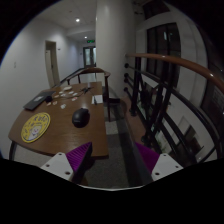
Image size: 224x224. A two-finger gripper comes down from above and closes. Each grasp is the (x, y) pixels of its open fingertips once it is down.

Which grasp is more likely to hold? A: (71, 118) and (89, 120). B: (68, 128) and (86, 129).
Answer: A

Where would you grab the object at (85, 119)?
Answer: [[71, 119], [91, 115]]

